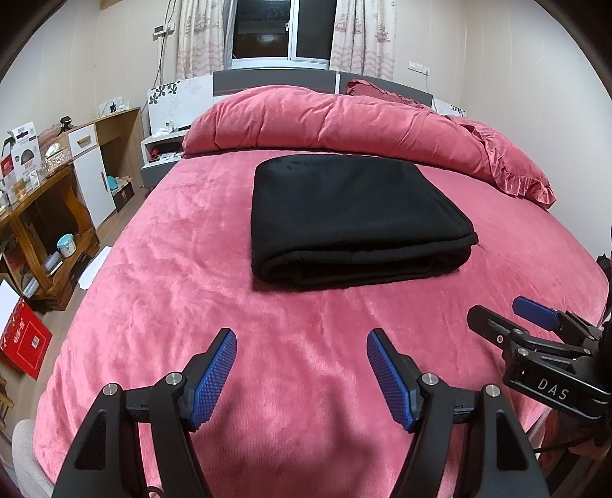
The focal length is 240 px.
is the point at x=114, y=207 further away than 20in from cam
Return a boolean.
True
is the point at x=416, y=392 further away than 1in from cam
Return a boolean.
True
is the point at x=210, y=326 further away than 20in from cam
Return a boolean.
False
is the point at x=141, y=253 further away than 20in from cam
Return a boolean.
False
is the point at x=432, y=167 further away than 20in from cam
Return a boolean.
True
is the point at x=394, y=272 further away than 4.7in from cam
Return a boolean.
True
